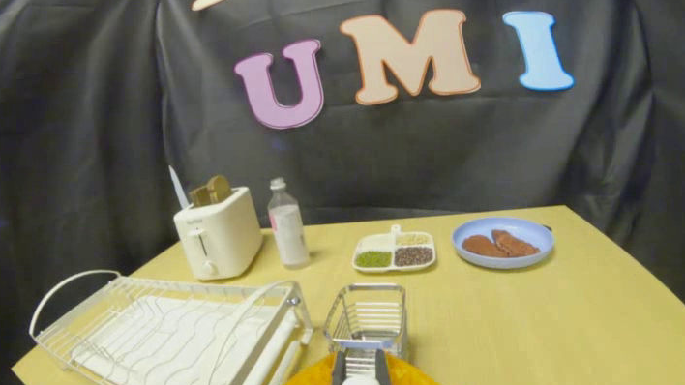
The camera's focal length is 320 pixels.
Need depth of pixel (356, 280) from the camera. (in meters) ~0.517 meters
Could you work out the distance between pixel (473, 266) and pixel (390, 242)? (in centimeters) ~17.8 centimeters
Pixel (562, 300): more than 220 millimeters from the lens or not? yep
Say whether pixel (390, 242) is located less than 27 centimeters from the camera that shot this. nope
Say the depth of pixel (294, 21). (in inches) ~32.9 inches
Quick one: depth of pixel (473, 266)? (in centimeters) ~48.3 centimeters
